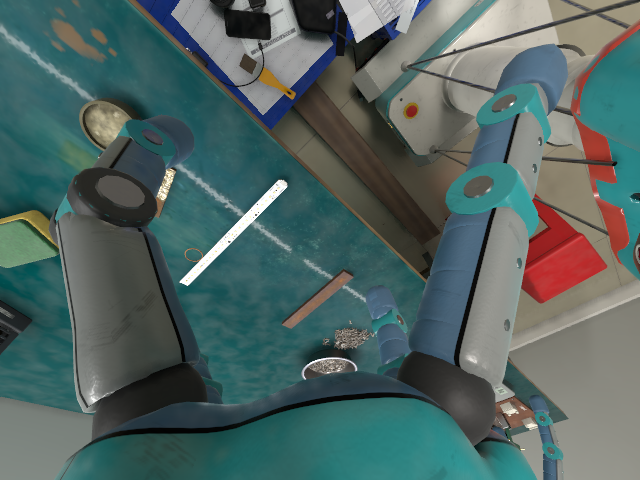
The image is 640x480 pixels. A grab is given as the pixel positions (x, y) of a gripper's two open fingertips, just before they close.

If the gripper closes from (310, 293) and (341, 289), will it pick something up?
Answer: No

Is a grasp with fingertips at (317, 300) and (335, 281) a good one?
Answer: No

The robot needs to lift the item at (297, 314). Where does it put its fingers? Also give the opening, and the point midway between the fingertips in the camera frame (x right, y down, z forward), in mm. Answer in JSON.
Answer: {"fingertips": [[305, 295], [324, 305]], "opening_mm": 50, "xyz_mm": [-10, 125, 545]}

